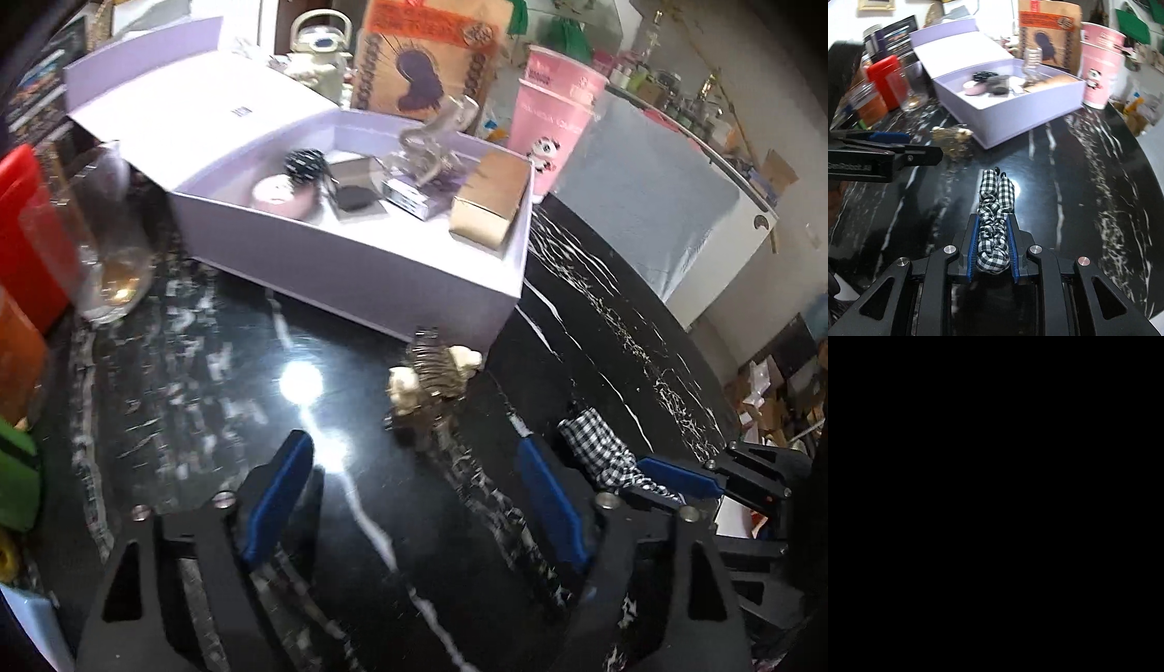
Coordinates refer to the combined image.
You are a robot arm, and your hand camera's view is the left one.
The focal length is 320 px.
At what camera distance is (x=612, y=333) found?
223 millimetres

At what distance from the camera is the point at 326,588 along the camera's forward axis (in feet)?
0.347

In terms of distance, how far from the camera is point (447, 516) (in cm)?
13.3

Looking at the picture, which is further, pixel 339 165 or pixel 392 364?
pixel 339 165

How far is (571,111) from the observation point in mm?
211

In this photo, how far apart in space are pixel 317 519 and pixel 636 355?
256mm

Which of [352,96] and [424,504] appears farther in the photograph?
[352,96]

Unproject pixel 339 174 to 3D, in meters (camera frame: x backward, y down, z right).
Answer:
(-0.215, -0.137, -0.057)

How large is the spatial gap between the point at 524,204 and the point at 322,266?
0.517ft

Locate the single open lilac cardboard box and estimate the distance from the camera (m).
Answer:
(362,273), 0.153 m

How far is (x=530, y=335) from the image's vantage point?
0.667 ft

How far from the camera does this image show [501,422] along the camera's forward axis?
16.5cm

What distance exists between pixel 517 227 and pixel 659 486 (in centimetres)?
19.5

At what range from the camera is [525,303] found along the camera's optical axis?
22.0 cm

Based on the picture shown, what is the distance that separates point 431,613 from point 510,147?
0.392 m

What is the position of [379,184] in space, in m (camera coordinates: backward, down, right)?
(-0.232, -0.134, -0.027)

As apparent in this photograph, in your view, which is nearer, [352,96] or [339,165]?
[339,165]

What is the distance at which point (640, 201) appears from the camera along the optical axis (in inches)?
23.48
